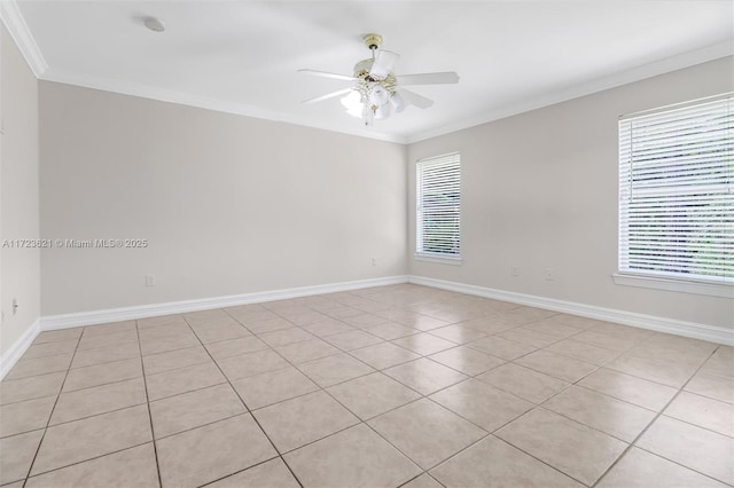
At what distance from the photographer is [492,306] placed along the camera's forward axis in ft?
14.3

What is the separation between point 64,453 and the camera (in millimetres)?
1550

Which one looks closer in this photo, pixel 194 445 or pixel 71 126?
pixel 194 445

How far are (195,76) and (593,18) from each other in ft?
12.0

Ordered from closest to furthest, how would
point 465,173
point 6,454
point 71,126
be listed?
point 6,454 → point 71,126 → point 465,173

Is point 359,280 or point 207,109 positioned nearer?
point 207,109

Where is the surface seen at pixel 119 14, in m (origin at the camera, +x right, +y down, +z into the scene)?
(-1.83, -1.71, 2.52)

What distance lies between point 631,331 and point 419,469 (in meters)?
3.03

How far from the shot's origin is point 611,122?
3.60 meters

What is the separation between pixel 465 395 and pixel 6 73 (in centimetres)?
400

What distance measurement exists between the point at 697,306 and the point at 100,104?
6.21 m

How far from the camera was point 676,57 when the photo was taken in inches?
124

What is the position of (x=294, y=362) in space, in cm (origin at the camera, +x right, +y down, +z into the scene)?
(-56, 90, 259)

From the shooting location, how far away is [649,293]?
3.39 metres

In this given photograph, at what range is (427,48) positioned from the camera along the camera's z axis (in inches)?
118

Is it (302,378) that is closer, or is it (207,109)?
(302,378)

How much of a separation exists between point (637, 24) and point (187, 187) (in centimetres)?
463

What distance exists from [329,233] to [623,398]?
13.1 feet

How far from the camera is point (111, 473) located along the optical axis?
142cm

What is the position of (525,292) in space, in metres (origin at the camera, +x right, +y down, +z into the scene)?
(2.07, 0.64, 4.44)

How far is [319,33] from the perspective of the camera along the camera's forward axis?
2750mm

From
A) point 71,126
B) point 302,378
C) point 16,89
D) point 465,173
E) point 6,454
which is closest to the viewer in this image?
point 6,454

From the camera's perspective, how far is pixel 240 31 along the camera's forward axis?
2.73 metres
